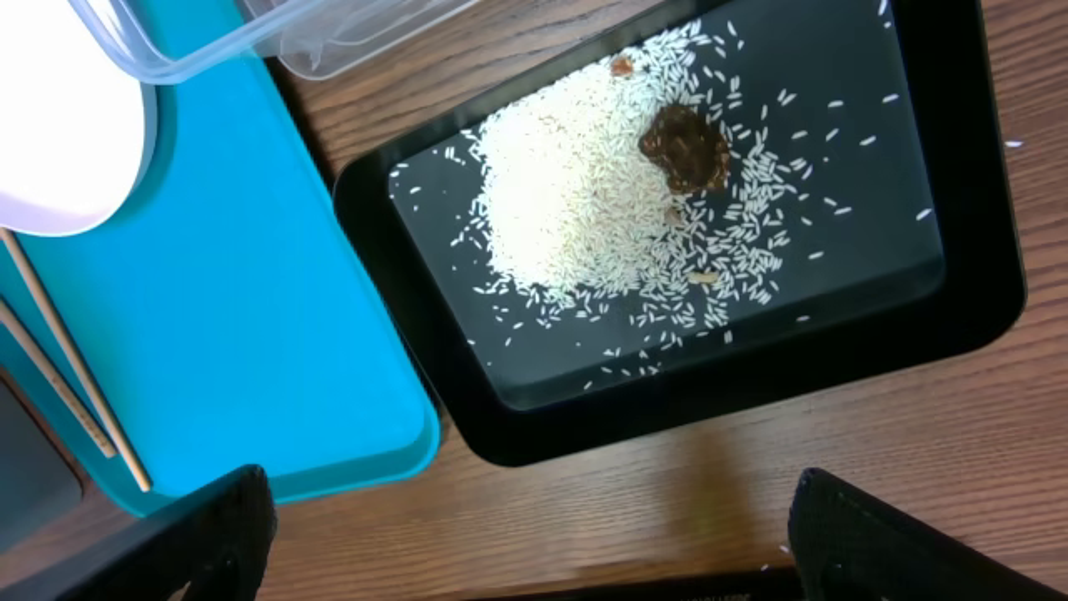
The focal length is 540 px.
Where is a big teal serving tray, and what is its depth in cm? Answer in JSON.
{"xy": [221, 308], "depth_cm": 34.8}
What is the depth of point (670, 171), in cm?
25.4
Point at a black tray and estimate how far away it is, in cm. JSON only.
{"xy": [910, 316], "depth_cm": 26.8}
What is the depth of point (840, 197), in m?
0.256
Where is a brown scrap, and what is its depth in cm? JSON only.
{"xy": [685, 144], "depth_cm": 23.8}
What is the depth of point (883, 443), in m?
0.303
